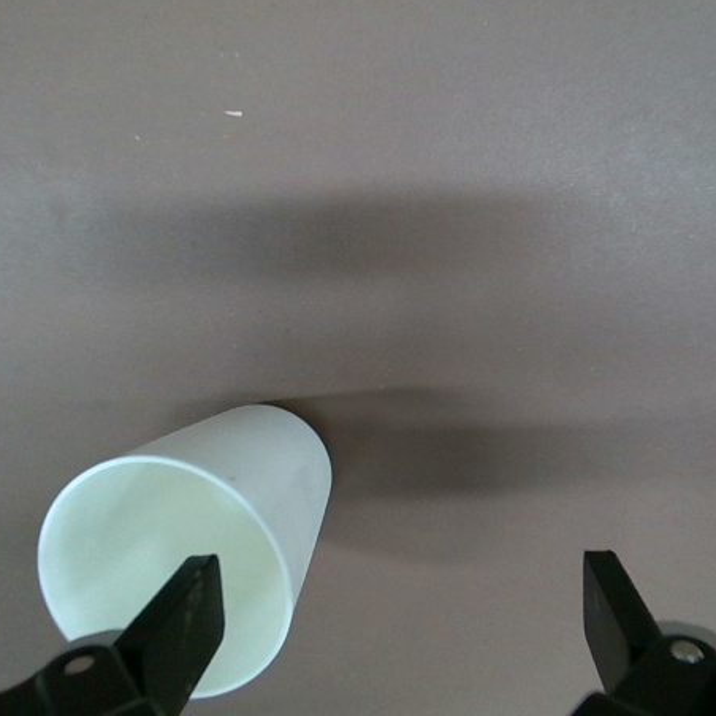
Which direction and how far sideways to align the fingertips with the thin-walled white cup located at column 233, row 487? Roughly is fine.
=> It comes to 5 cm to the left.
